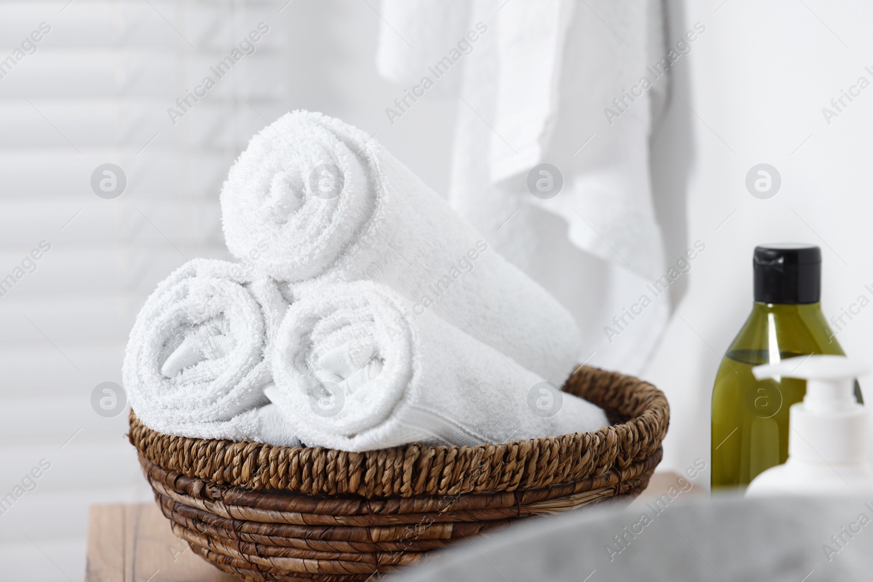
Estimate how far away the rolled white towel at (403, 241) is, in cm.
103.4
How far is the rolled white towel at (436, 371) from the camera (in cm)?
100.1
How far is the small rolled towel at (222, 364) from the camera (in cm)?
103.5
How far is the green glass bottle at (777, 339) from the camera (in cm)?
105.1
